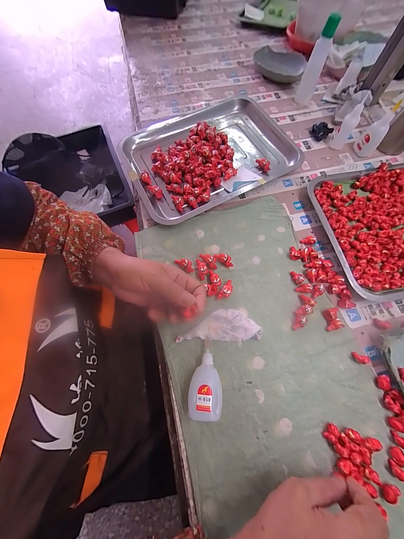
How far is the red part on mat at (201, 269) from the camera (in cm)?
33.9
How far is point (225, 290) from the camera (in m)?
0.319
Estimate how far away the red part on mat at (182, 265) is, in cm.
34.3
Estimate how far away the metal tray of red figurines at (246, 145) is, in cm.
42.6
